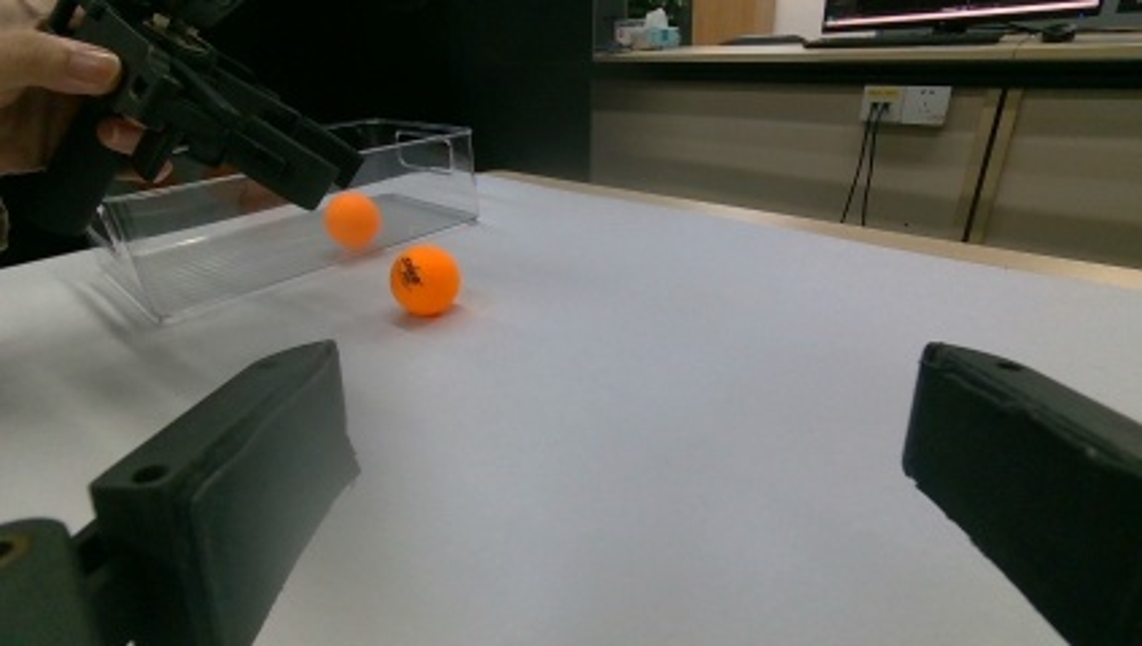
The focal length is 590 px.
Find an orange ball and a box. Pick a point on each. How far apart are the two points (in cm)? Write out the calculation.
Orange ball: pixel (426, 267), depth ~ 32.4 cm
Box: pixel (200, 240), depth ~ 34.6 cm
Gap across the image ~ 14.2 cm
Depth gap = 34.6 - 32.4 = 2.2 cm
Straight-line distance = sqrt(gap across the image**2 + depth gap**2) = sqrt(14.2**2 + 2.2**2) = 14.4 cm
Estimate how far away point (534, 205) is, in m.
0.538
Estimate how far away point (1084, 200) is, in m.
1.191
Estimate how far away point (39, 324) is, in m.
0.355
